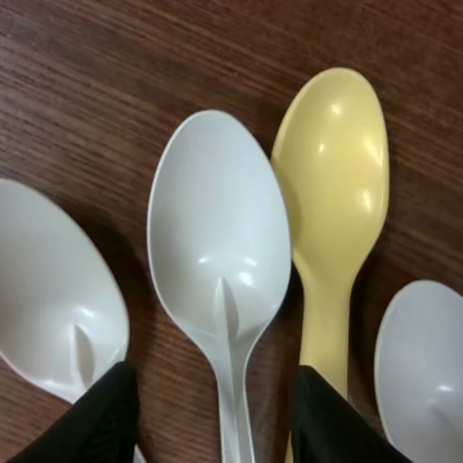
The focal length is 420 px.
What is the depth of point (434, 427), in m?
0.114
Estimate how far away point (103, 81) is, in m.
0.116
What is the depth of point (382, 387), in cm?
11.2
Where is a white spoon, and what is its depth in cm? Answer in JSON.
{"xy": [219, 225], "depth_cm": 10.7}
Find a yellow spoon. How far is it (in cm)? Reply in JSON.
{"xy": [329, 153], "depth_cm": 11.4}
